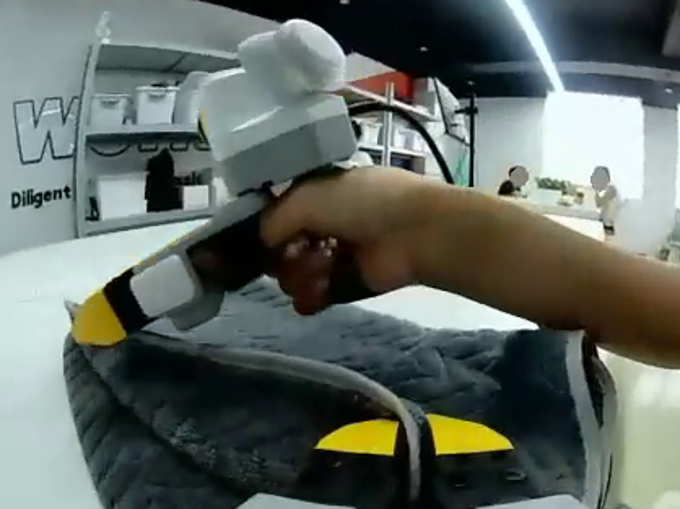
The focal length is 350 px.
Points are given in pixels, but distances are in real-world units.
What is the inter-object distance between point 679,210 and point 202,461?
230.35 inches

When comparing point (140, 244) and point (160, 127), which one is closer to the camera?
point (140, 244)

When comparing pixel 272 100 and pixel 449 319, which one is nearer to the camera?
pixel 272 100

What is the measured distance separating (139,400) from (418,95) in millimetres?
5621

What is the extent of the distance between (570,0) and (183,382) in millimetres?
4353

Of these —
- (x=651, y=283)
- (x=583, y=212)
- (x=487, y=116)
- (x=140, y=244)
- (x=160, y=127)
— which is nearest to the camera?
(x=651, y=283)

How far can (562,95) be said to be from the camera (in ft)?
14.547

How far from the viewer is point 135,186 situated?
2135 mm

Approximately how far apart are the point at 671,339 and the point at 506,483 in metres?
0.131

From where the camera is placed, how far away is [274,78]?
5.75 inches

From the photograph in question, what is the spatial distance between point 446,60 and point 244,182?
5397 millimetres

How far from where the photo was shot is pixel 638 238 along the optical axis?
12.694 feet

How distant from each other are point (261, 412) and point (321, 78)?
0.517 feet

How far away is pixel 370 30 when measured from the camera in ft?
11.765

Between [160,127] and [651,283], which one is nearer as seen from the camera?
[651,283]

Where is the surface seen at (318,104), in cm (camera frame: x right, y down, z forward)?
(-1.3, -6.9, 15.2)

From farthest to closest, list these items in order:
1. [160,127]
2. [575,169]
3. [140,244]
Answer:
1. [575,169]
2. [160,127]
3. [140,244]

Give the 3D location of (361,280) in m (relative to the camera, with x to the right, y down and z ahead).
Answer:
(0.011, 0.013, 0.177)

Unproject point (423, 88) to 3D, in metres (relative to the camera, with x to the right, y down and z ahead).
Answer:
(1.217, -2.632, 4.912)

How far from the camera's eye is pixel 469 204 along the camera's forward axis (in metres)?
0.142

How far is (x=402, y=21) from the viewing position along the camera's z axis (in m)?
3.347

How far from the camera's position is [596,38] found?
9.505ft

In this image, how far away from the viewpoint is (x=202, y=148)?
2888 mm
